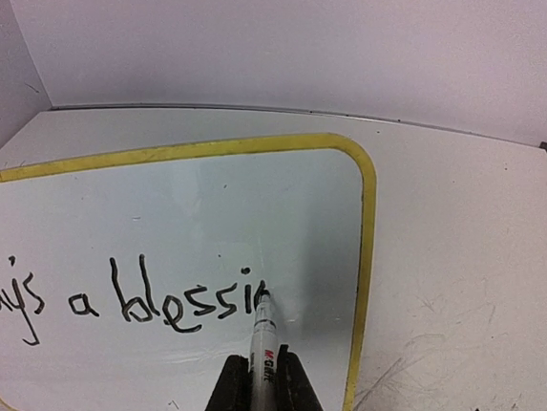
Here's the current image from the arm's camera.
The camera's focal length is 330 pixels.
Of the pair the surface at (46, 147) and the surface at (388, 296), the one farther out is the surface at (46, 147).
